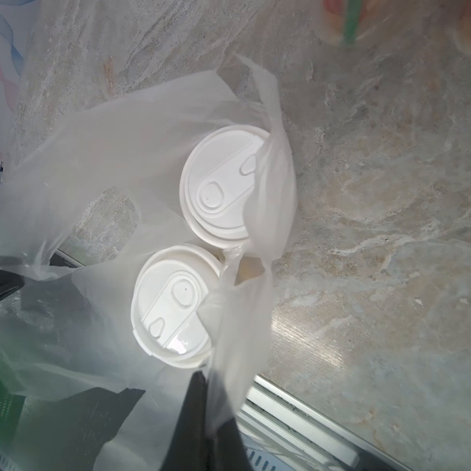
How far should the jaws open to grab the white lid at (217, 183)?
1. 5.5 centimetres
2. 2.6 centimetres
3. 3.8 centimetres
1
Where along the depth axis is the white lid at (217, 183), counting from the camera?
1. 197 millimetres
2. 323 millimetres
1
